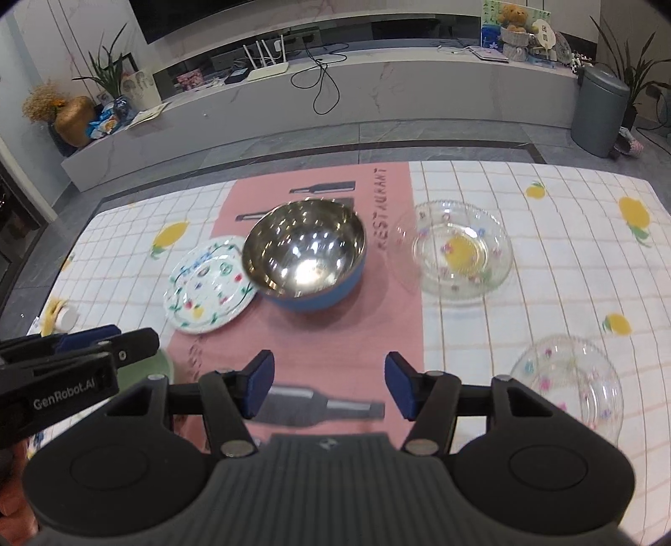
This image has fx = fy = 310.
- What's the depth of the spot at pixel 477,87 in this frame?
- Approximately 1115 millimeters.
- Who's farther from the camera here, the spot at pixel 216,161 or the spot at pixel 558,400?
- The spot at pixel 216,161.
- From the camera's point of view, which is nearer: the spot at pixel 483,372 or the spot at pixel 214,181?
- The spot at pixel 483,372.
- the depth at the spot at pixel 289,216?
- Approximately 345 millimeters.
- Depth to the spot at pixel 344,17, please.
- Approximately 1113 millimeters.
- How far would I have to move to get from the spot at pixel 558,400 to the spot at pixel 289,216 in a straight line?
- Approximately 352 millimeters.
